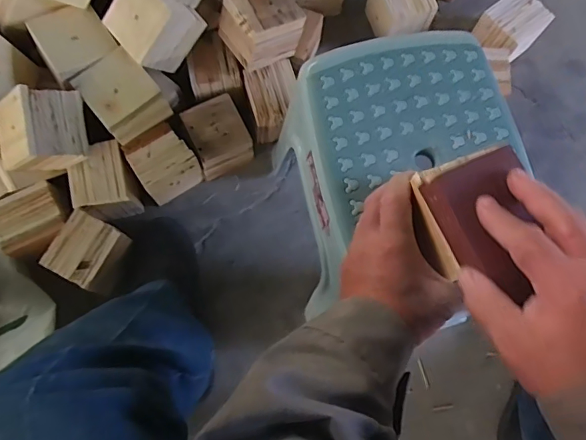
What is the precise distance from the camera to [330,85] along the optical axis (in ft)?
1.687

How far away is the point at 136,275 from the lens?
0.717 meters

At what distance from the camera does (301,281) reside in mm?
758

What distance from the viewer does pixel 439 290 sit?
0.387 meters

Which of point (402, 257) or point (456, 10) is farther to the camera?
point (456, 10)

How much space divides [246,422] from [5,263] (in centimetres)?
60.6

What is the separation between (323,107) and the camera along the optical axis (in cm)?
50.6

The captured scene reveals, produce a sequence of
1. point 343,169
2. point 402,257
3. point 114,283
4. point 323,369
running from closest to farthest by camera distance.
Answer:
point 323,369, point 402,257, point 343,169, point 114,283

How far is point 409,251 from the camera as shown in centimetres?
38.8

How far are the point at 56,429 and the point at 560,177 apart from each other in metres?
0.814

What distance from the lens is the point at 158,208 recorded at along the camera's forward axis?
786 mm

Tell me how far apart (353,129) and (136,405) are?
1.094ft

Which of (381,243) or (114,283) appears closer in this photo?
(381,243)

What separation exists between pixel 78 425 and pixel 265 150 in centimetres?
60.4

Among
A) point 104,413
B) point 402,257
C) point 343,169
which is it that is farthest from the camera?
point 343,169

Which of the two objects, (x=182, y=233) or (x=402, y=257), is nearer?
(x=402, y=257)

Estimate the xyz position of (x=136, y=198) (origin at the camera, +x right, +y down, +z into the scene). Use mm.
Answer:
(-243, -34, 734)

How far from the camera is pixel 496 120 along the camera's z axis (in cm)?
51.0

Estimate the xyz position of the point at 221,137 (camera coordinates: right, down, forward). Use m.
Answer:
(-0.113, -0.130, 0.743)

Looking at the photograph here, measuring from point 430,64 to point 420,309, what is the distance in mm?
288

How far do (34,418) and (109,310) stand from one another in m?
0.253

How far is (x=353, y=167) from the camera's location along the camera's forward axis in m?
0.488

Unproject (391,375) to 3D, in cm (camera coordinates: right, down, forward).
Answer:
(7.3, 11.6, 35.3)
